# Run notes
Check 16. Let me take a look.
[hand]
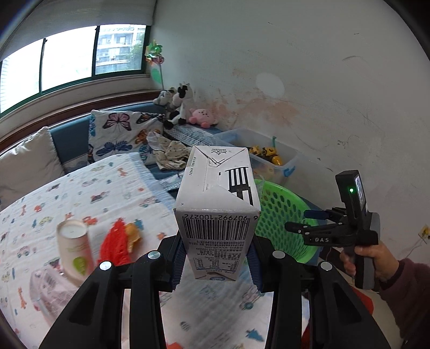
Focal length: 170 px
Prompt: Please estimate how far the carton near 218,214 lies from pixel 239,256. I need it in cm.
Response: 4.4

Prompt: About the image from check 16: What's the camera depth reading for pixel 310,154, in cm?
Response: 81.7

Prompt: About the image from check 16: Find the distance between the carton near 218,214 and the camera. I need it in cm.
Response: 7.9

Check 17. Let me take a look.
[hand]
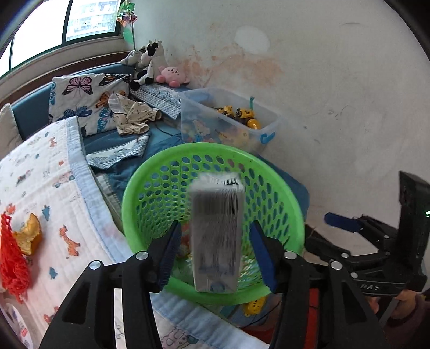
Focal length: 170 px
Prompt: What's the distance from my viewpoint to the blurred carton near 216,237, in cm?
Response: 12.2

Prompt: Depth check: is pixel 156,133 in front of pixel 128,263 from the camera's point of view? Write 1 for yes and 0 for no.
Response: 0

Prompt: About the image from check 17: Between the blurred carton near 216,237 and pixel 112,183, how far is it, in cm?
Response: 59.3

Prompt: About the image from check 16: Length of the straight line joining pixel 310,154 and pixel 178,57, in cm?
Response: 139.5

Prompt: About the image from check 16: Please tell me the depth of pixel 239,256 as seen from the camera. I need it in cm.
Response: 10.3

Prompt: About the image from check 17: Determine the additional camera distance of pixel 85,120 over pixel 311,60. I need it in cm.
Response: 22.2

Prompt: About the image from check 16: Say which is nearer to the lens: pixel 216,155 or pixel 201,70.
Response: pixel 216,155

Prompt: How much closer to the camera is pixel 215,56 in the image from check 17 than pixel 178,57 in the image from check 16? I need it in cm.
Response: 44.7

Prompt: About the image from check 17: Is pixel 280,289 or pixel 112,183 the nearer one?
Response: pixel 280,289

